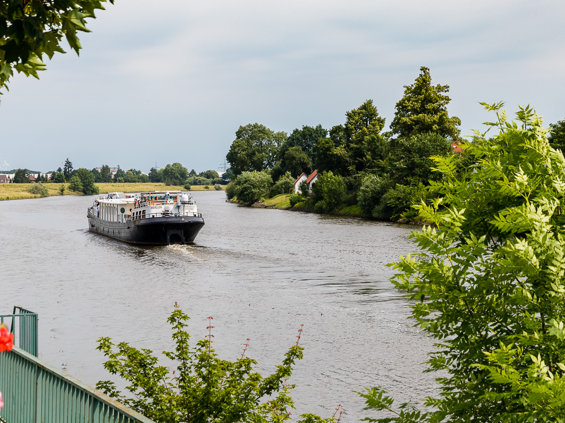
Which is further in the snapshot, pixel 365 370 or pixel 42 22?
pixel 365 370

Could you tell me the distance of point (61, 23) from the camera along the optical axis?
16.8 ft

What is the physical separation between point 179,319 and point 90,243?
41.3 metres

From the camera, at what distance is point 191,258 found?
3911 centimetres

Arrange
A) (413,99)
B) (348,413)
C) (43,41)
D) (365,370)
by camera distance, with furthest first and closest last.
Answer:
(413,99) → (365,370) → (348,413) → (43,41)

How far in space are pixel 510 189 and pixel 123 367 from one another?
5.88 metres

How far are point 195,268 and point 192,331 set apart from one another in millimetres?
14647

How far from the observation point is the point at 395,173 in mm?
66457

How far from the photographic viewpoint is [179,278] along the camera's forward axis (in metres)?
31.6

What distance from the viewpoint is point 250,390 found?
8.95 meters

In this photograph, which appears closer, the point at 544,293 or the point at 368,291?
the point at 544,293

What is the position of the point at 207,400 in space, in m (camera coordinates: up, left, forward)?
(-2.58, 1.02, 8.64)

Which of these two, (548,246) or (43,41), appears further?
(548,246)

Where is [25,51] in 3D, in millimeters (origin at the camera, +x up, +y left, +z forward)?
(1246, 1990, 4861)

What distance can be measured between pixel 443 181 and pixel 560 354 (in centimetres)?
269

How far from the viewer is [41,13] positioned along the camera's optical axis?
184 inches

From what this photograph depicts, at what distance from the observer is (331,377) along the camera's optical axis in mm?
15735

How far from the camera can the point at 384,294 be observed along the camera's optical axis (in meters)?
26.5

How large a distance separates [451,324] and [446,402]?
34.3 inches

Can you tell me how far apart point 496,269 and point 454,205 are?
1025 mm

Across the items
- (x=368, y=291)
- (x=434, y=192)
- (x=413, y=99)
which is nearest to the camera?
(x=434, y=192)

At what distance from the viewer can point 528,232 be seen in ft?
22.9

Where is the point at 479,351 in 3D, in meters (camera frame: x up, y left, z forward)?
(-1.57, -2.19, 7.04)
